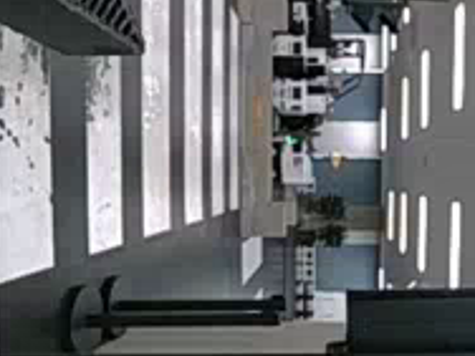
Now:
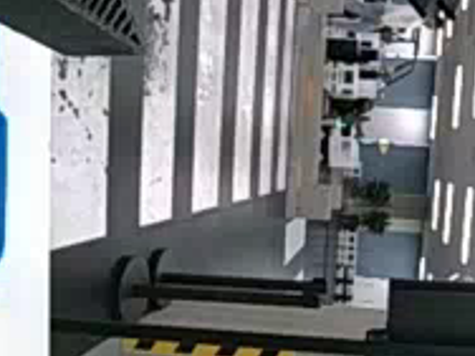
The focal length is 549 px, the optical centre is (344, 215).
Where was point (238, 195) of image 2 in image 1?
[191, 217]
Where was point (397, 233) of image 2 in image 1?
[355, 246]
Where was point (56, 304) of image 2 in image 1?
[3, 339]
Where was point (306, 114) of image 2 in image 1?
[257, 132]
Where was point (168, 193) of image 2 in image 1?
[117, 218]
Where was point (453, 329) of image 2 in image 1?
[412, 336]
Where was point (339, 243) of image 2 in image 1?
[297, 259]
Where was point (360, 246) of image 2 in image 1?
[318, 261]
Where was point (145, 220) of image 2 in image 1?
[95, 248]
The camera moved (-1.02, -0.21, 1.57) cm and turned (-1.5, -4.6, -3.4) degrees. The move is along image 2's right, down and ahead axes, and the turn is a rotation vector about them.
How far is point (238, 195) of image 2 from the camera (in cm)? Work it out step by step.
Match in image 1: (191, 217)
Lens distortion: small
With the camera's turn undone = (191, 217) rotated by (1.5, 4.6, 3.4) degrees = (238, 195)
Disparity in x = 238 − 238 = 0 px, too small to triangulate
Depth by eye ≈ 440.0 cm
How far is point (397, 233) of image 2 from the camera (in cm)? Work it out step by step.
Match in image 1: (355, 246)
Lens distortion: small
With the camera's turn undone = (355, 246) rotated by (1.5, 4.6, 3.4) degrees = (398, 234)
Disparity in x = 398 − 397 = 1 px, too small to triangulate
Depth by eye ≈ 1167.3 cm
